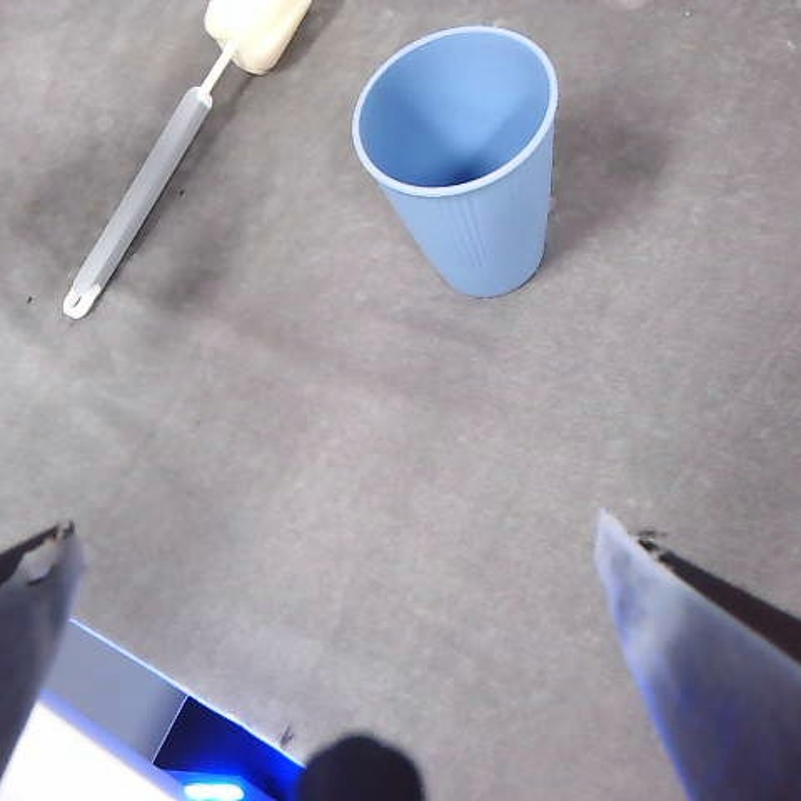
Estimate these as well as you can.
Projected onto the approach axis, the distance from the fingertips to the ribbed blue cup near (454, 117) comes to 26.5 centimeters.
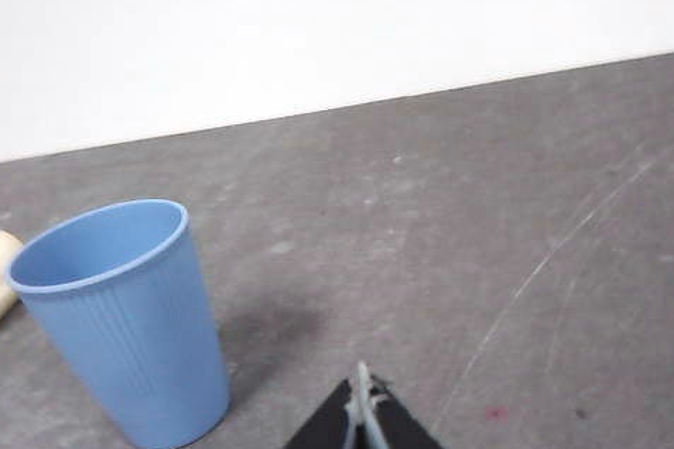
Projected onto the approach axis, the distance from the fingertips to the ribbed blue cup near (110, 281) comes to 12.4 centimeters.
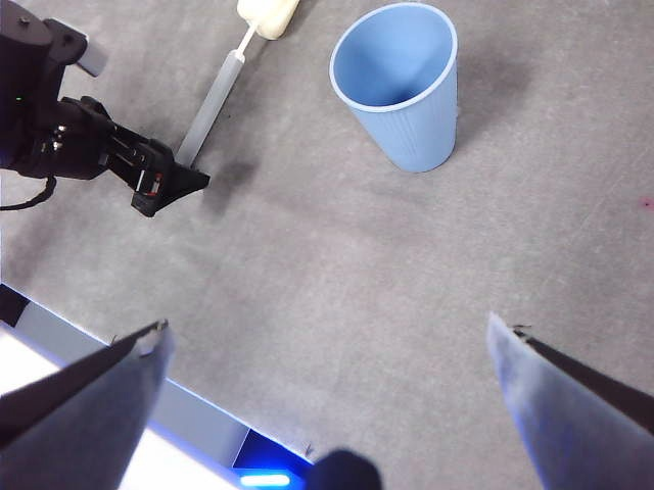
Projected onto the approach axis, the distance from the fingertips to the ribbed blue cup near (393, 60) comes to 25.7 centimeters.
